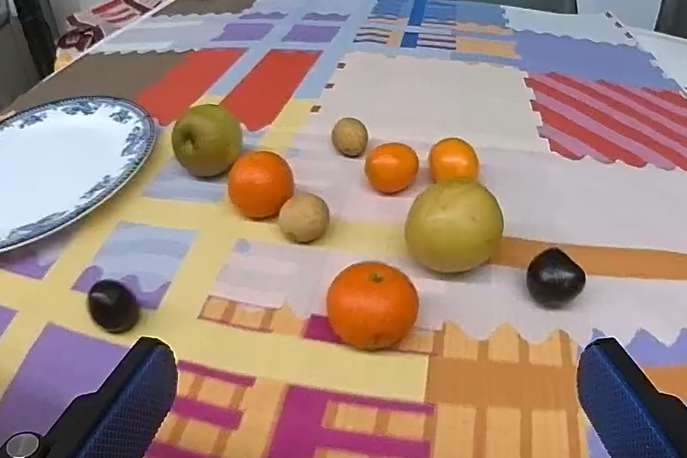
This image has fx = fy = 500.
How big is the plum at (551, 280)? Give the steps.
Actual size ≈ 2.9 cm
Edge pixels: (533, 300), (573, 259)
Apparent size = sqrt((573 - 533)^2 + (300 - 259)^2) = 57 px
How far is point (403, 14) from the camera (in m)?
0.64
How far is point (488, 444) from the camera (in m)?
0.18
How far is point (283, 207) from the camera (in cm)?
27.0
